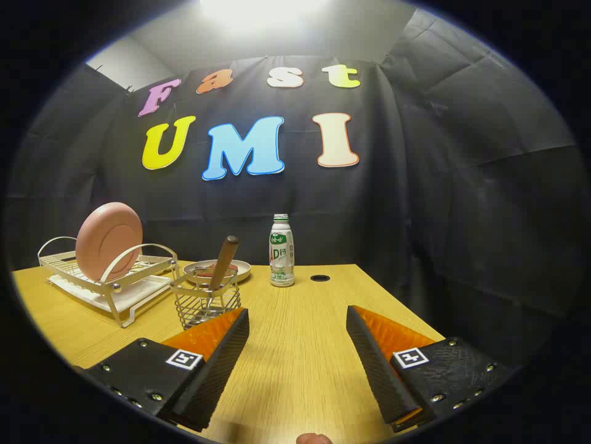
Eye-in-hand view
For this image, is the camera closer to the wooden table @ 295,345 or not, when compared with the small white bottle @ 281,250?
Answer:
Yes
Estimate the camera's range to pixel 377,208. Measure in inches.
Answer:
28.5
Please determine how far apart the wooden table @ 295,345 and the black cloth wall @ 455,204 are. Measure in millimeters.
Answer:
604
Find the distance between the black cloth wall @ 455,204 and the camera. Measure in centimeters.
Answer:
47.1
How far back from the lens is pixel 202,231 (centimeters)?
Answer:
75.2
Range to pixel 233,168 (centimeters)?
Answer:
75.7
